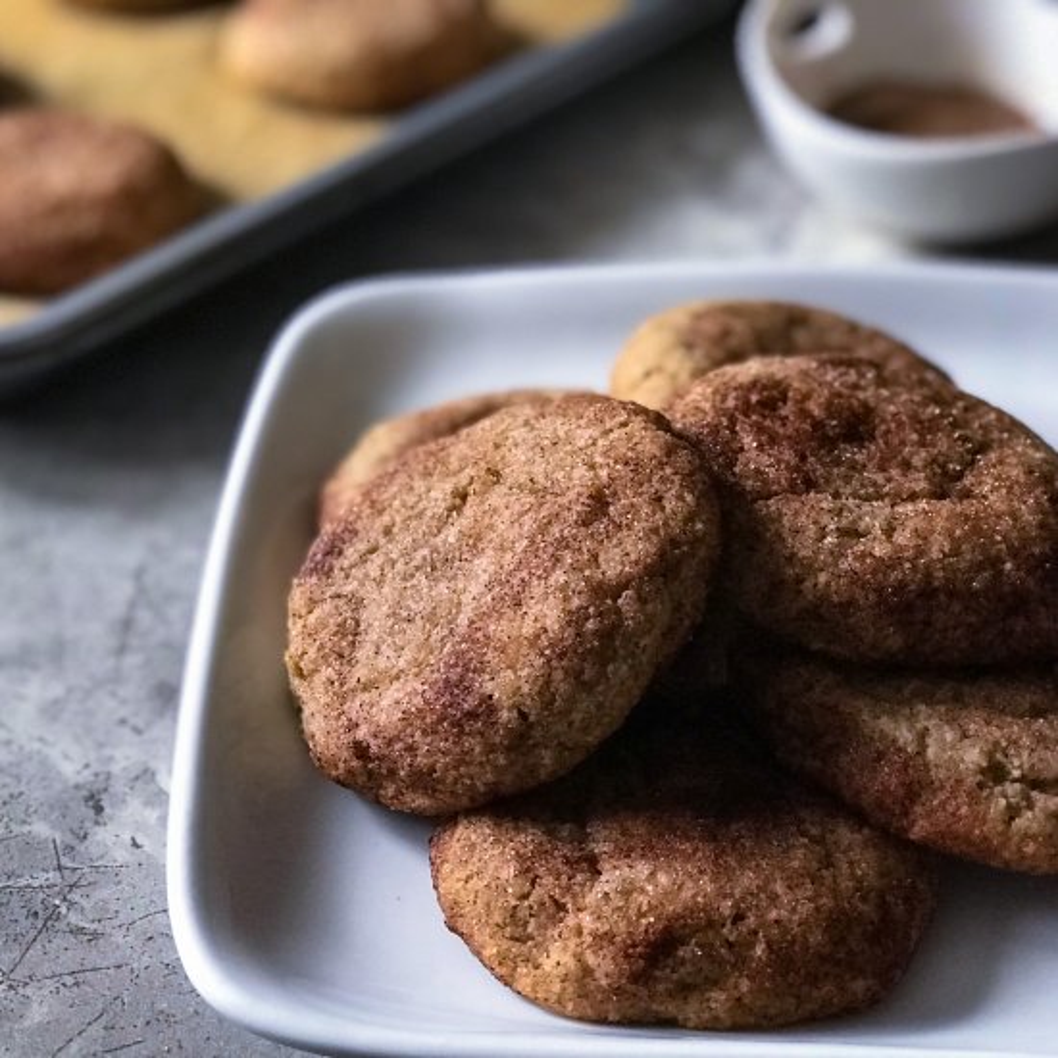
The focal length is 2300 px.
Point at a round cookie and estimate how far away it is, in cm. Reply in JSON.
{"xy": [681, 889], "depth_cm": 31.0}
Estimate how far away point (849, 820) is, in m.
0.32
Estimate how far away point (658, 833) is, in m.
0.32
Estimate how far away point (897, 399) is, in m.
0.34
